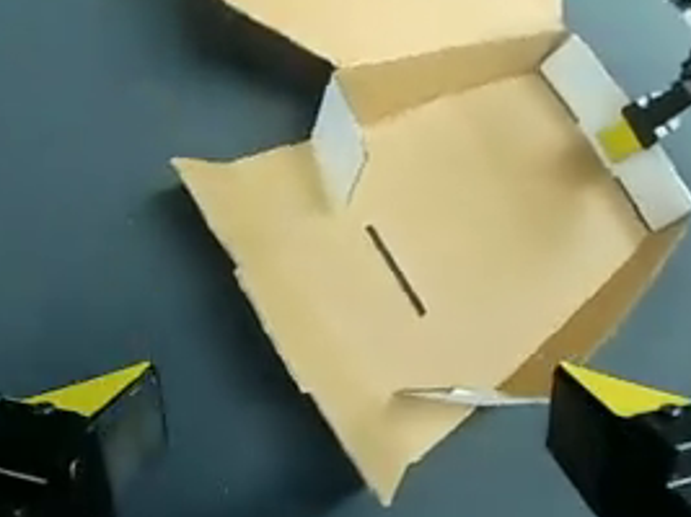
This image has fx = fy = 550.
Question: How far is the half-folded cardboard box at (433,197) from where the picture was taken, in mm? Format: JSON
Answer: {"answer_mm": 258}

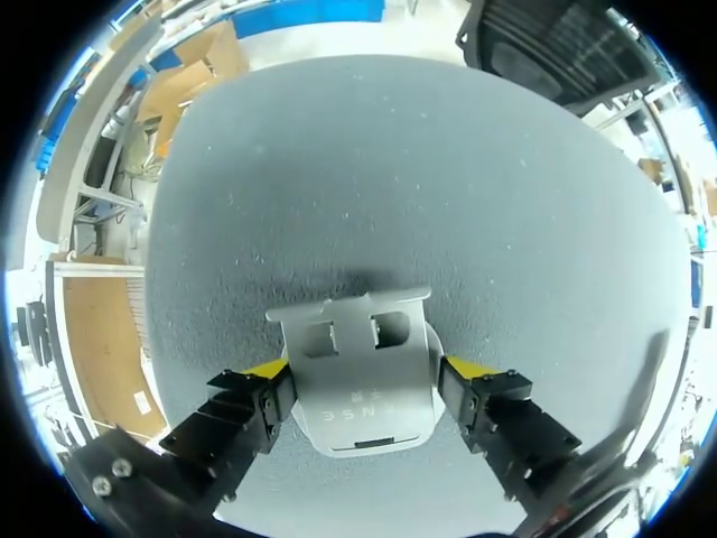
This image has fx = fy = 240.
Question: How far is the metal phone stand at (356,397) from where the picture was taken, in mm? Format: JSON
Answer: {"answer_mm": 91}

